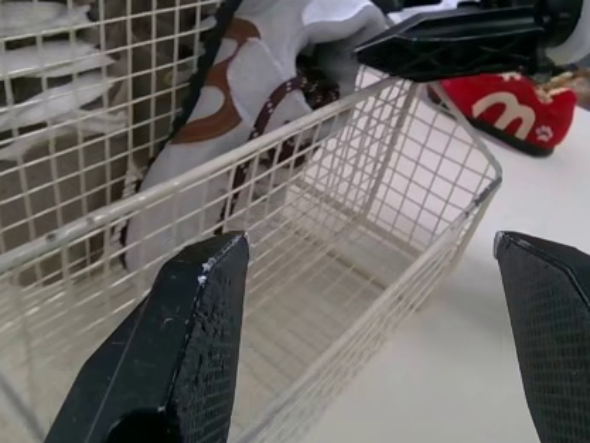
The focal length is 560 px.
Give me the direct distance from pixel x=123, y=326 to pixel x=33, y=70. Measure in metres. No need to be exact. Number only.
0.17
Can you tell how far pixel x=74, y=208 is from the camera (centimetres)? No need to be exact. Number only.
26
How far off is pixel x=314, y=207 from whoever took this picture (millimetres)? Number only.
391
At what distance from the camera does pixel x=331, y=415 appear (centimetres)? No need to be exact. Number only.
28
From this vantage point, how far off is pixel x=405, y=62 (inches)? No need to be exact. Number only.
9
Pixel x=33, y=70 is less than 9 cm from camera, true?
No.
